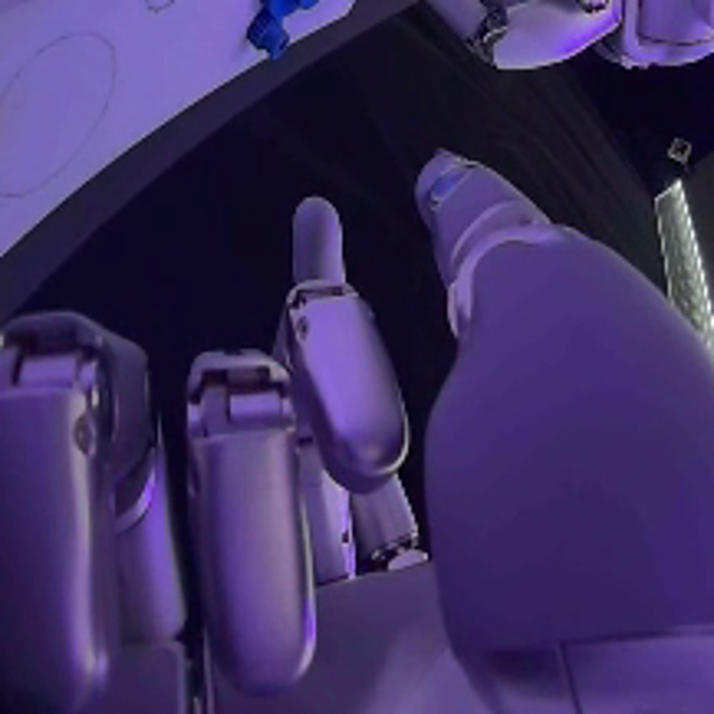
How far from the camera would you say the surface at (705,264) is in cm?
201.4
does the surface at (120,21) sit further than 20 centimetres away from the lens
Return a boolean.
false
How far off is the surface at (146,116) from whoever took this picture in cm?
20.6
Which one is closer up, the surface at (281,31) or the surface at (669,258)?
surface at (281,31)
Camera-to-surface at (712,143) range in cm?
222.3
